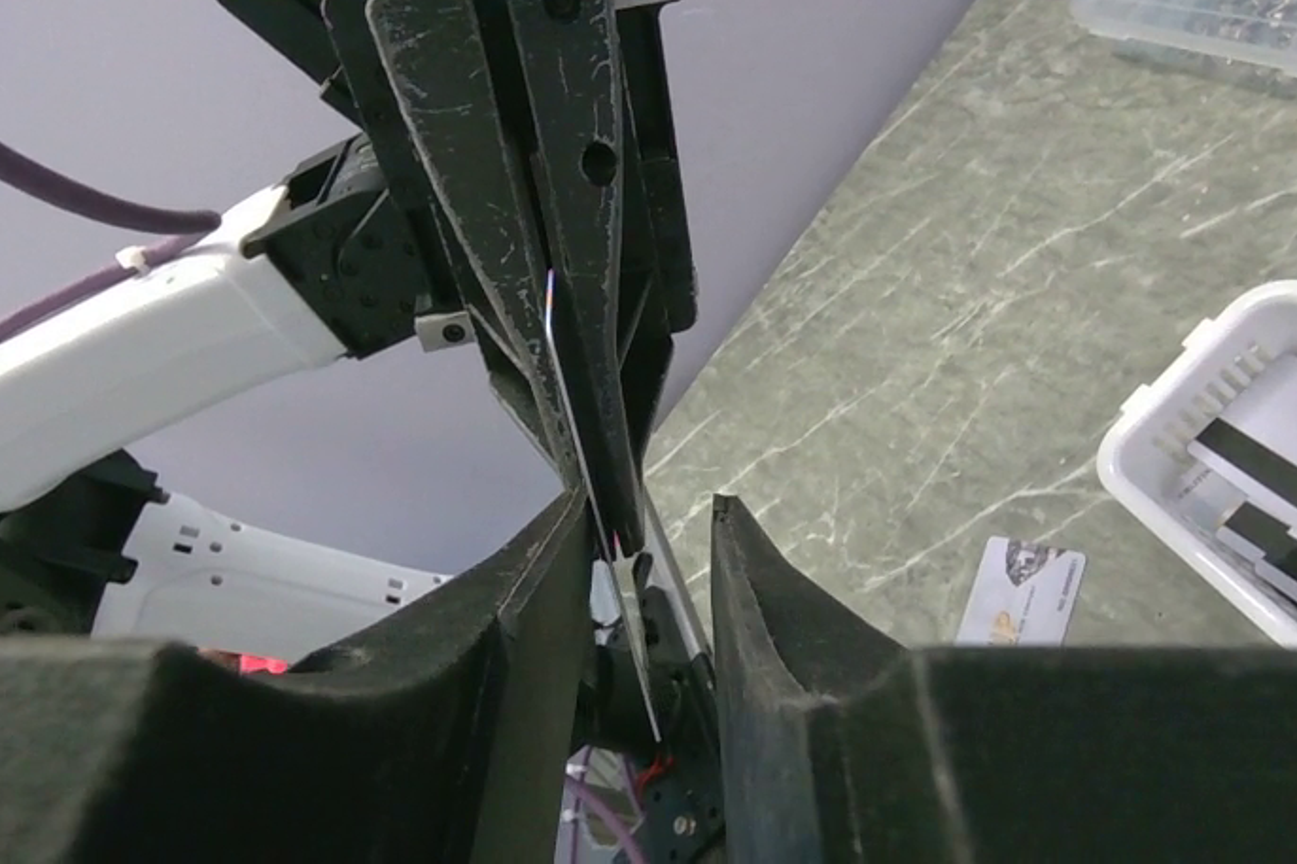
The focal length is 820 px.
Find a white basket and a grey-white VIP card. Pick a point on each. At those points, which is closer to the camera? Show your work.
White basket: pixel (1292, 316), depth ≈ 31.6 cm
Grey-white VIP card: pixel (1029, 575), depth ≈ 39.2 cm
Comparison: 31.6 < 39.2
Answer: white basket
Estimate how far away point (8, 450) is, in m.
0.317
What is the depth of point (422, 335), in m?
0.232
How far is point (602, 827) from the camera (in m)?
0.557
